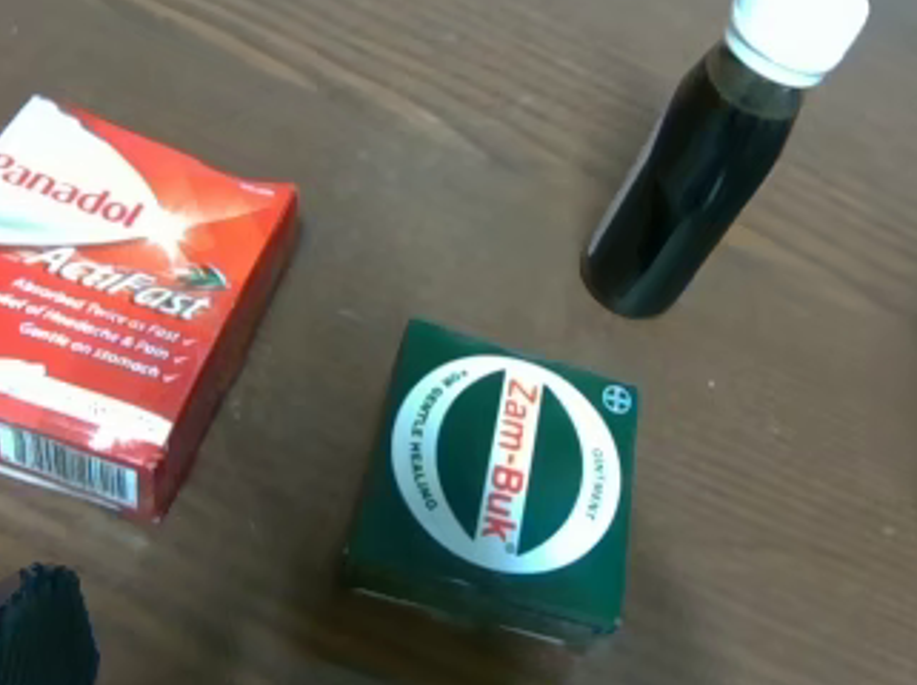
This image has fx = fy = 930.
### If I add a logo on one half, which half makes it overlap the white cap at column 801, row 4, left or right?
right

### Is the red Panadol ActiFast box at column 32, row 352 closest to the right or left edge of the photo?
left

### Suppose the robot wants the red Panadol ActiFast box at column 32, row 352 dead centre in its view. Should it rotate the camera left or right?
left

